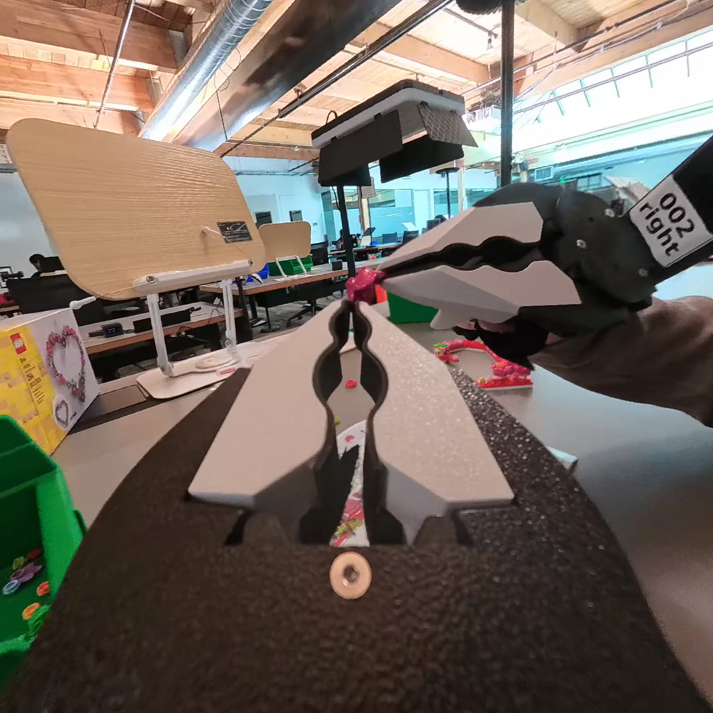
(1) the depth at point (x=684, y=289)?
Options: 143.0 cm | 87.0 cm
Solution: 87.0 cm
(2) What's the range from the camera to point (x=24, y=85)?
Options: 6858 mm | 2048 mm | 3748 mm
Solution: 3748 mm
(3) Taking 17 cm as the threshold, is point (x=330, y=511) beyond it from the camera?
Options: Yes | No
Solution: Yes
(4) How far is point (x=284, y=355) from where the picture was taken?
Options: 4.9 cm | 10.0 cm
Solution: 10.0 cm
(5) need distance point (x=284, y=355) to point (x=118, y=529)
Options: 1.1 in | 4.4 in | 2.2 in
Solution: 2.2 in
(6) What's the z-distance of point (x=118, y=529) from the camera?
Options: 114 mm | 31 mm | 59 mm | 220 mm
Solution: 59 mm
